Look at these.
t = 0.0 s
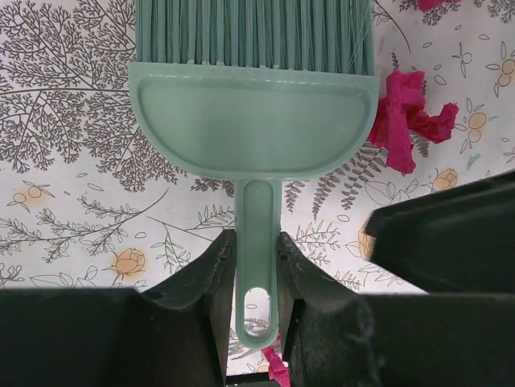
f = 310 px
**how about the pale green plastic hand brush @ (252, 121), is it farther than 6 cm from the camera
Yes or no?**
Yes.

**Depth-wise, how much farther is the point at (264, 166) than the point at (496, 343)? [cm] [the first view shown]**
About 11.8 cm.

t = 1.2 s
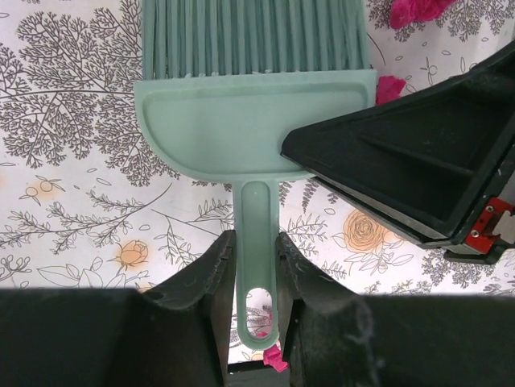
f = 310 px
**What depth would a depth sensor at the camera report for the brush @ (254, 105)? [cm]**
Around 14.6 cm.

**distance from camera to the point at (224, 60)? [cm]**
About 14.5 cm from the camera.

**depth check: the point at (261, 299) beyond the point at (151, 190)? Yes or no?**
Yes.

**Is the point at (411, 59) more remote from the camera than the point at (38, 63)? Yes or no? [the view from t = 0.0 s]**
Yes.

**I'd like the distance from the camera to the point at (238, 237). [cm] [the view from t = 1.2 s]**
It's roughly 15.2 cm from the lens.

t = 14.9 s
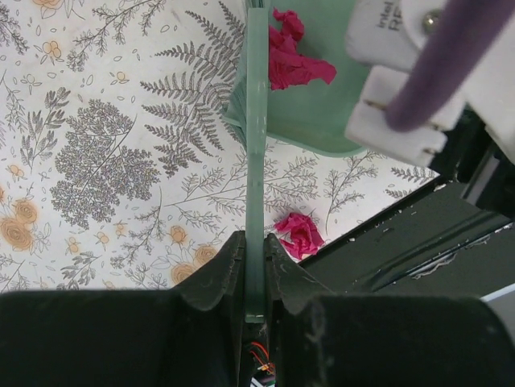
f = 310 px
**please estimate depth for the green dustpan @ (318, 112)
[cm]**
About 24.8 cm from the camera.

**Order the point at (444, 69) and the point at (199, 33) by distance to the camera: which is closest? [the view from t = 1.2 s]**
The point at (199, 33) is nearer.

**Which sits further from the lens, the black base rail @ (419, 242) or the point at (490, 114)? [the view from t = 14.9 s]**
Looks like the black base rail @ (419, 242).

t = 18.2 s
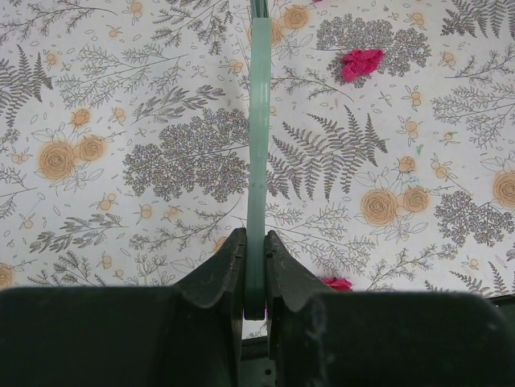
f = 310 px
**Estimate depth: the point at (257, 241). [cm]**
Depth: 13.4 cm.

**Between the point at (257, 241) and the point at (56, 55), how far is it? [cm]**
~38.0 cm

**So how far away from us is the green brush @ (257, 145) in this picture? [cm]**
15.3 cm.

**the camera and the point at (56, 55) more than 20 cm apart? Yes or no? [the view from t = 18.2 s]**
Yes.

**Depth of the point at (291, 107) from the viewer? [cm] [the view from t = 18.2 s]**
35.4 cm, roughly.

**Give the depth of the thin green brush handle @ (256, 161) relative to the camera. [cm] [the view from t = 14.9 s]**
Somewhere near 15.4 cm.

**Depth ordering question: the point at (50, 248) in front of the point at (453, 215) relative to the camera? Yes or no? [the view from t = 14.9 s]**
No.

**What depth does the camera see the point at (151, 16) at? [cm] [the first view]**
Maybe 14.2 cm.

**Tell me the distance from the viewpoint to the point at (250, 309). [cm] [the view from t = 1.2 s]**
Maybe 24.3 cm.

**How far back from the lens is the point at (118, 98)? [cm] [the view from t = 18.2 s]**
I'd say 35.9 cm.

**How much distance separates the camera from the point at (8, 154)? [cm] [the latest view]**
The point at (8, 154) sits about 35.5 cm away.

